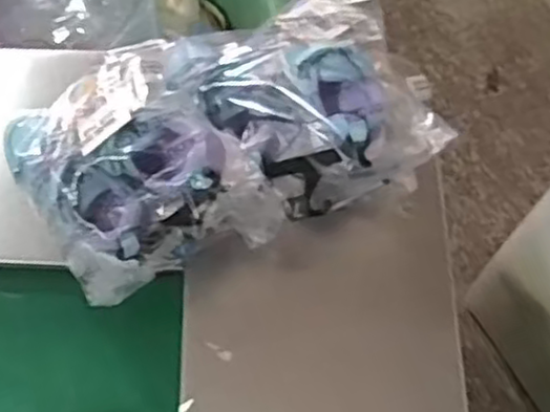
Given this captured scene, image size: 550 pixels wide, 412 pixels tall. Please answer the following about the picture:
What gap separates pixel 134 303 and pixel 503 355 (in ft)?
3.035

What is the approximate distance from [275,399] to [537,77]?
1169 mm

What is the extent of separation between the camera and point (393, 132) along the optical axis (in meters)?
0.666

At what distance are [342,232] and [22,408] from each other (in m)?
0.358

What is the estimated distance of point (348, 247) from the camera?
0.771 metres

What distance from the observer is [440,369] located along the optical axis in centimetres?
69.7

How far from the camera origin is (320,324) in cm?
75.5

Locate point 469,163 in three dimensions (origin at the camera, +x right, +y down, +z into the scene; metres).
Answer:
(0.378, -0.088, 1.583)

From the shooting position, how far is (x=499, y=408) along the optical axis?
142.4 cm

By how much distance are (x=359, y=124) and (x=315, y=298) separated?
0.219m

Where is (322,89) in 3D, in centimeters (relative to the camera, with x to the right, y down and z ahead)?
(3.9, -10.2, 66.4)

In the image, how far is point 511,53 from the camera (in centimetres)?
166.4

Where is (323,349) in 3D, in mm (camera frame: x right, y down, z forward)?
(43, 137, 743)

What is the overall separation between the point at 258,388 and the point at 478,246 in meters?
0.889

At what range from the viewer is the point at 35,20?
116.0 cm

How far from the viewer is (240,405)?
0.676 meters

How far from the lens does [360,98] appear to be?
0.662 metres
